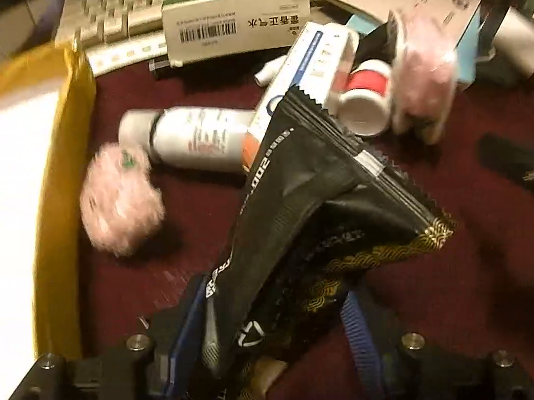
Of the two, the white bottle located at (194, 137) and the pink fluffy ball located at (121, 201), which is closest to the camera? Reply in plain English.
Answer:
The pink fluffy ball, I think.
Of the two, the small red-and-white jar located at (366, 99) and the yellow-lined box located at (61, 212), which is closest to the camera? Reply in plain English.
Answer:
The yellow-lined box, I think.
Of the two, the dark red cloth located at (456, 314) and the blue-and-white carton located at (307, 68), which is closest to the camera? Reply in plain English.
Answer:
The dark red cloth, I think.
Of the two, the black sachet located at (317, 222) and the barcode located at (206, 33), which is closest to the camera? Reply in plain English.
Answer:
The black sachet, I think.
